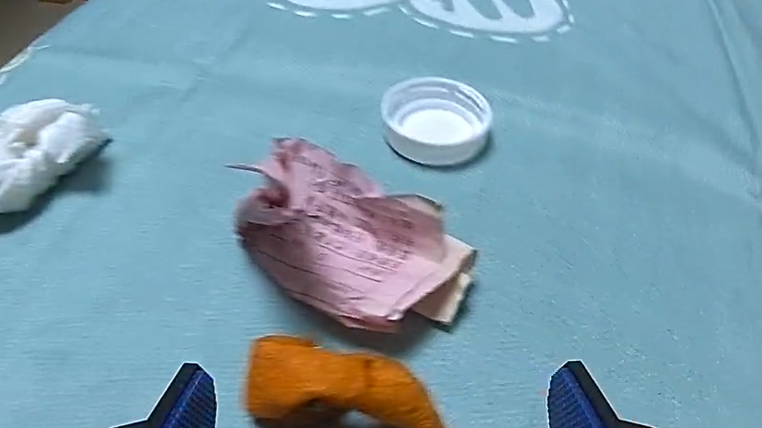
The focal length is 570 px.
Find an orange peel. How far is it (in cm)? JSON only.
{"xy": [340, 391], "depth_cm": 11.8}
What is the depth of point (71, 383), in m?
0.144
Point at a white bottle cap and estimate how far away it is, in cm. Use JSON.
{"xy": [436, 119], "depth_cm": 20.6}
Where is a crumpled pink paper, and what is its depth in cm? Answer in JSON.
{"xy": [353, 244], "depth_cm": 16.3}
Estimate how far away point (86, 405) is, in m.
0.139
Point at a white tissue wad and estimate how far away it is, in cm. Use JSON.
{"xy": [14, 160], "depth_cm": 17.4}
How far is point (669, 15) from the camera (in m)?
0.286
